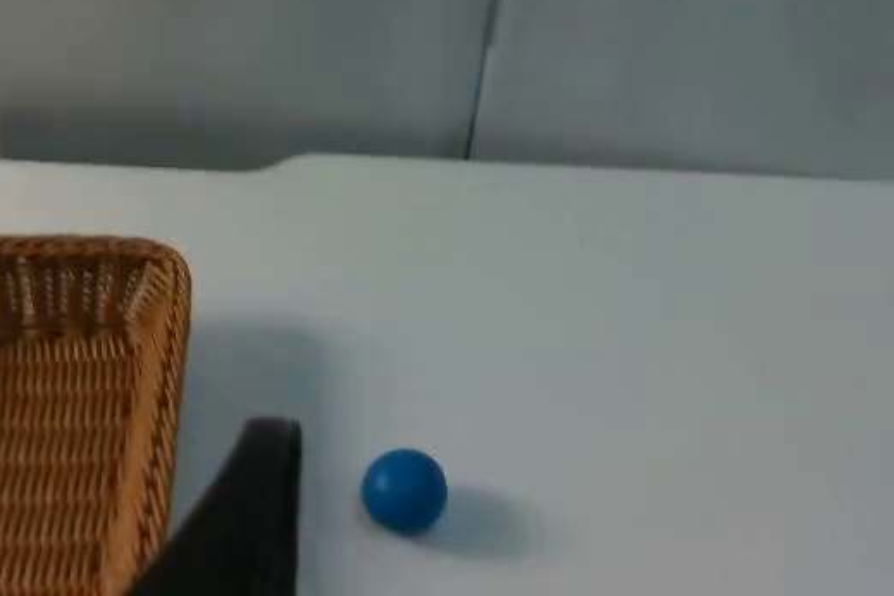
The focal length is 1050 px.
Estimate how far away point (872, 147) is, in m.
0.798
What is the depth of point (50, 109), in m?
0.823
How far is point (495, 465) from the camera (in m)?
0.576
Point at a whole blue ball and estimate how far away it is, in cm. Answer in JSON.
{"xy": [403, 490], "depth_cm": 51.9}
